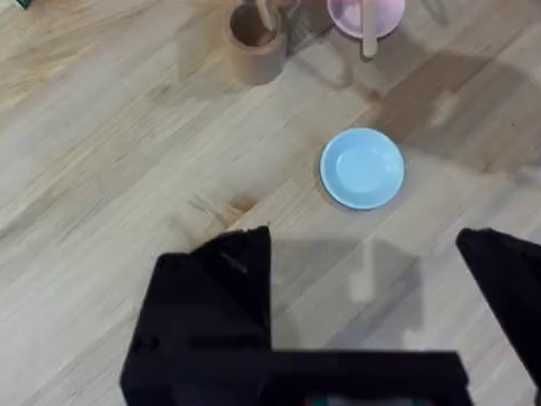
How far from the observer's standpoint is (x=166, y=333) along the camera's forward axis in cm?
11.0

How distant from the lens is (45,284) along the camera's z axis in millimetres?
372

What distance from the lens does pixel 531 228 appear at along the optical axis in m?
0.393

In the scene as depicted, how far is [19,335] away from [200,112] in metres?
0.261

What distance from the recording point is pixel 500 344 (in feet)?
1.224

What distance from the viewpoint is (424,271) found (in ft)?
1.257

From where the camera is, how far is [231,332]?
0.110 meters

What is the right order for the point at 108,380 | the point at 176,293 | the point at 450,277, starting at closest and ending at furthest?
the point at 176,293
the point at 108,380
the point at 450,277

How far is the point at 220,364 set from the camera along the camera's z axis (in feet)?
0.318

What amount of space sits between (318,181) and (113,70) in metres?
0.232

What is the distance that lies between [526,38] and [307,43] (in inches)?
9.05

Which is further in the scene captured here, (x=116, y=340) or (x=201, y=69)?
(x=201, y=69)

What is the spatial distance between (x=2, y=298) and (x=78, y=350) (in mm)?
84

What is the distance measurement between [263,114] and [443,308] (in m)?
0.251

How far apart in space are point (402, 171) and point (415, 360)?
320mm

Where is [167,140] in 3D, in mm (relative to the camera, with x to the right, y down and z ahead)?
(-100, -61, 400)

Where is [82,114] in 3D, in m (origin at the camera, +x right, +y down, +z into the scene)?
(-0.183, -0.086, 0.402)

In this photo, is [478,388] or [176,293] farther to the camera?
[478,388]

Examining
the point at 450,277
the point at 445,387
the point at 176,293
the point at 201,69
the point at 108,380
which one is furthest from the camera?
the point at 201,69

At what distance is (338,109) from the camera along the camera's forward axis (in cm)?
41.0

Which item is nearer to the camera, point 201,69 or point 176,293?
point 176,293

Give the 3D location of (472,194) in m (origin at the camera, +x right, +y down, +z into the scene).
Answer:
(0.196, -0.008, 0.397)

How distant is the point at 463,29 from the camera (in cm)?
42.9
